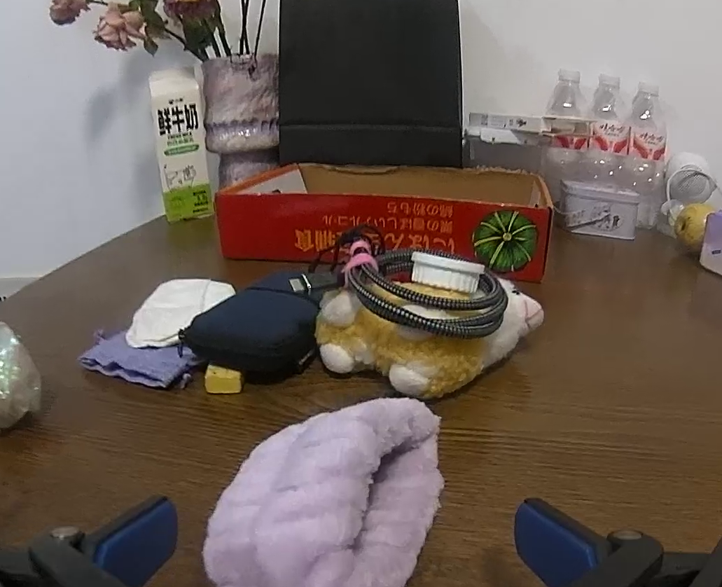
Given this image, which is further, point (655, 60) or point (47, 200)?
point (47, 200)

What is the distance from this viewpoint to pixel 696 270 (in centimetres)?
52.7

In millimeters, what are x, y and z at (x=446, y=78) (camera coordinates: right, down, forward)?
(111, -286, 638)

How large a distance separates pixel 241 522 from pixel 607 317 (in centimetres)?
34.5

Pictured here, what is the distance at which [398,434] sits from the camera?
17.7 cm

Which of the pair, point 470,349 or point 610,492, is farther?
point 470,349

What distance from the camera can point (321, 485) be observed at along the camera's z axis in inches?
5.78

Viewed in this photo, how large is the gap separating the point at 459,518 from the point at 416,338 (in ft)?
0.31

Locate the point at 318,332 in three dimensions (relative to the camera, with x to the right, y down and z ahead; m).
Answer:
(-0.025, 0.023, 0.308)

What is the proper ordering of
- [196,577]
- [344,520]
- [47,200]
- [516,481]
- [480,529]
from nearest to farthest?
[344,520]
[196,577]
[480,529]
[516,481]
[47,200]

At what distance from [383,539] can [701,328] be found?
0.37 meters

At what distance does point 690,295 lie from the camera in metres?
0.45

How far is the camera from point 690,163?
2.078 ft

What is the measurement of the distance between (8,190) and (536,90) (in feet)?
3.65

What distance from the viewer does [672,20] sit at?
617 mm

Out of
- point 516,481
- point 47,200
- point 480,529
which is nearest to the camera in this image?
point 480,529

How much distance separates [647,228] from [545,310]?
16.93 inches

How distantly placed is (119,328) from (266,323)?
0.16 m

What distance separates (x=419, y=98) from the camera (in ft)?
2.16

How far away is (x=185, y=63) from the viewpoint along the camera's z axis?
2.700 ft

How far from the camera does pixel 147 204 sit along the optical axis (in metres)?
0.94

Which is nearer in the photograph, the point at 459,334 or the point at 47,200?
the point at 459,334

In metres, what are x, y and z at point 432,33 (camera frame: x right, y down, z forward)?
(0.093, -0.345, 0.621)
